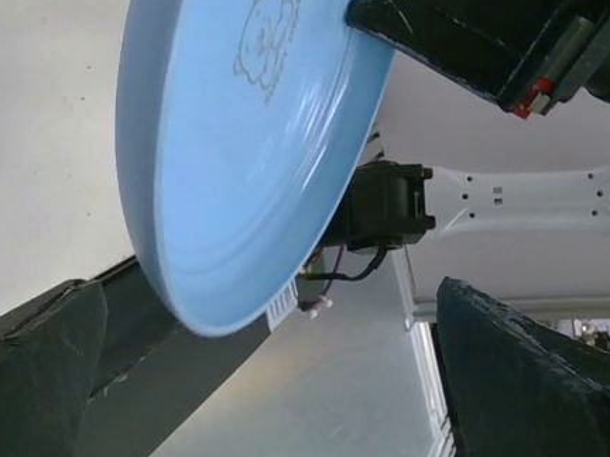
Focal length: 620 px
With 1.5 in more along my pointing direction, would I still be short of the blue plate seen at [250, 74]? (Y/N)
Y
